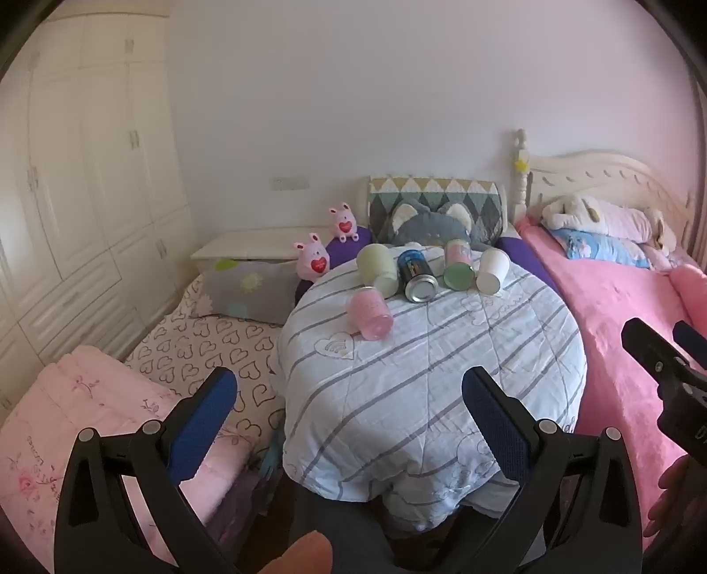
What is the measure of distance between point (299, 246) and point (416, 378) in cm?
62.2

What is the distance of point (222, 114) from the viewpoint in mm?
1405

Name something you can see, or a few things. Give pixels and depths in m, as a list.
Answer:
- table (442, 398): 0.324 m

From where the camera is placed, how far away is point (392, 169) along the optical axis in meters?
1.371

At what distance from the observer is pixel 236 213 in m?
1.801

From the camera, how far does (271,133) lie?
1422 mm

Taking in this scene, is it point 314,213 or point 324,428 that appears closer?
point 324,428

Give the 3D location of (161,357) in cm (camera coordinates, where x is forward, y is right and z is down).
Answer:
(104.2, -87.9, 31.7)

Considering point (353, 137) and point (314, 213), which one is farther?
point (314, 213)

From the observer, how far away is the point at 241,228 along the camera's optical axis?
6.097 feet

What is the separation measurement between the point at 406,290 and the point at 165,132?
6.996 ft

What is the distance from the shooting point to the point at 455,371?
0.358m

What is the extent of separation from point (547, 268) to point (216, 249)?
5.969 ft

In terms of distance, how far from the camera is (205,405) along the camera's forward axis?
3.21 inches

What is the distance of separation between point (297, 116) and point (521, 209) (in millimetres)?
1363

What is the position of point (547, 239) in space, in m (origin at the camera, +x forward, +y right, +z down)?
(1.057, 0.984, -0.249)

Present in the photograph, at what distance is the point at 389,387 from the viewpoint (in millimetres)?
349
